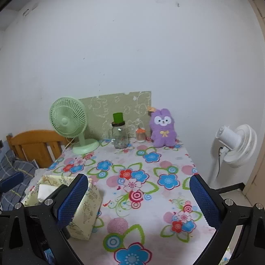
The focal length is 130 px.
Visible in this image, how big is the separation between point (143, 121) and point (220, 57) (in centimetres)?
69.0

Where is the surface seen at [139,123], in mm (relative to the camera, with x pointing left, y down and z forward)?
(-43, -55, 767)

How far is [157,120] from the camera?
2.175ft

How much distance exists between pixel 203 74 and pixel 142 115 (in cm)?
47.2

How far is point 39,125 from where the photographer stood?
32.07 inches

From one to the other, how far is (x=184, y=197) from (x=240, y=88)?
33.09 inches

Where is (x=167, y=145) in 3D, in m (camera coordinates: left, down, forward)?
(-0.180, 0.064, 0.632)

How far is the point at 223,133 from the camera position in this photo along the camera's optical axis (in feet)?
1.872

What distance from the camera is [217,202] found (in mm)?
58

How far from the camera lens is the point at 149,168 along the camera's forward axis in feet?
1.597

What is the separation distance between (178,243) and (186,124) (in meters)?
0.675

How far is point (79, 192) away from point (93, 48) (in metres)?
0.792

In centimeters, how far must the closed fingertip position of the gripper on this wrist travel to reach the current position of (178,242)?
24.3

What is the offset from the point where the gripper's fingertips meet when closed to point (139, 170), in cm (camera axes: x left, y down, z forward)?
(-2.2, 10.5, 36.0)

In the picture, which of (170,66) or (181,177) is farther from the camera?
(170,66)

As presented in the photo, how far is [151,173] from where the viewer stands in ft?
1.498

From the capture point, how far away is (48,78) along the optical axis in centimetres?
68.3

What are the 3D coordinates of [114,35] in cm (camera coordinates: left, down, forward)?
(11.0, -57.7, 57.6)

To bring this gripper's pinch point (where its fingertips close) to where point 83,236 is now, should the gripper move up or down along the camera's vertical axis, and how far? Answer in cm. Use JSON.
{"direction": "down", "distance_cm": 19.4}

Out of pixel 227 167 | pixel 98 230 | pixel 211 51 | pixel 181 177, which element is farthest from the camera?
pixel 227 167

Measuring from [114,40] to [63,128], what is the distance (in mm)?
570

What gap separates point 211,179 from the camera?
34.69 inches

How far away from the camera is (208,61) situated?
582 mm

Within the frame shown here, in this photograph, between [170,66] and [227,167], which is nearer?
[170,66]

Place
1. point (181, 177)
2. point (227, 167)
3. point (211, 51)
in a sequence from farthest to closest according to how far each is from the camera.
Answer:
point (227, 167) > point (211, 51) > point (181, 177)

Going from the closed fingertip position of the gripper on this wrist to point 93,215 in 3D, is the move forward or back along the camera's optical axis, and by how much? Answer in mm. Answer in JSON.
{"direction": "forward", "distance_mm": 146}

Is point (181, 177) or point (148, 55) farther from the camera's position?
point (148, 55)
